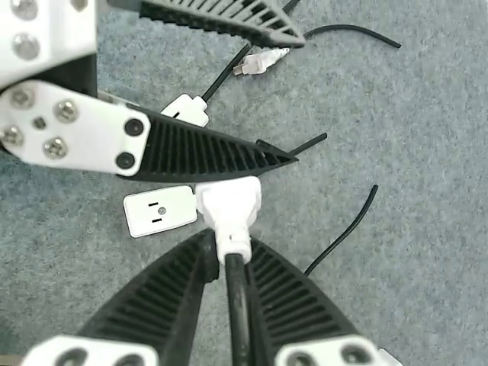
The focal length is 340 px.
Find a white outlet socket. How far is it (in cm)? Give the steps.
Pixel: (157, 213)
Endpoints: (157, 190), (165, 229)
Size in pixels = √((165 - 157)² + (229 - 190)²) = 40 px
True size ≈ 2.9 cm
Depth = focal length · true size / size in pixels = 340 · 2.9 / 40 = 24.6 cm
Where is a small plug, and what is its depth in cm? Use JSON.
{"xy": [259, 62], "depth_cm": 27.1}
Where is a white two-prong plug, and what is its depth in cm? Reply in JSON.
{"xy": [229, 208], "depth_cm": 12.5}
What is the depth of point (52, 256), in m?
0.25
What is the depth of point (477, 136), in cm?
36.8
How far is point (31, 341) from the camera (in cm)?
24.2
